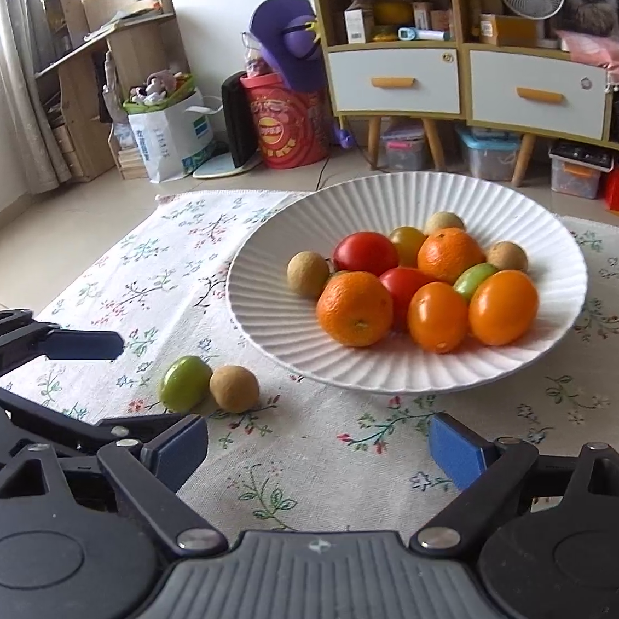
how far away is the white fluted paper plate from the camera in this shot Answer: Looks like 0.213 m.
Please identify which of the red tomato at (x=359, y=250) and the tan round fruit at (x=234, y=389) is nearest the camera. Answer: The nearer one is the tan round fruit.
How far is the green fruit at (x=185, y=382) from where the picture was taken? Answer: 0.211 m or so.
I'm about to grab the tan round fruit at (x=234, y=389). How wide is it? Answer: I'd say 0.026 m.
